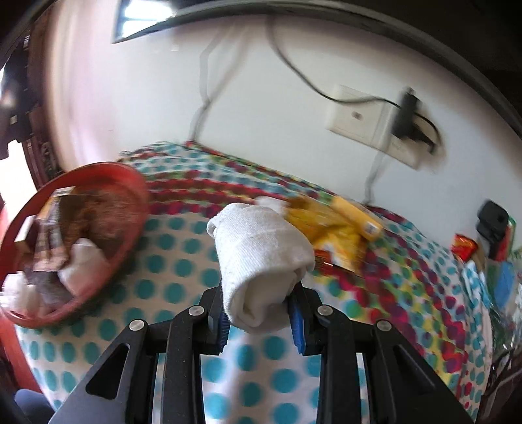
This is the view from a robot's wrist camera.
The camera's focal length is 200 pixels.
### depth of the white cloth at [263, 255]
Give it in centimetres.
8.7cm

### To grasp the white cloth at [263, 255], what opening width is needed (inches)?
1.8in

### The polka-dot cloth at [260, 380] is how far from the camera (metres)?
0.133m

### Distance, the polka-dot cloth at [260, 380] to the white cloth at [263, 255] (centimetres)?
13.1cm

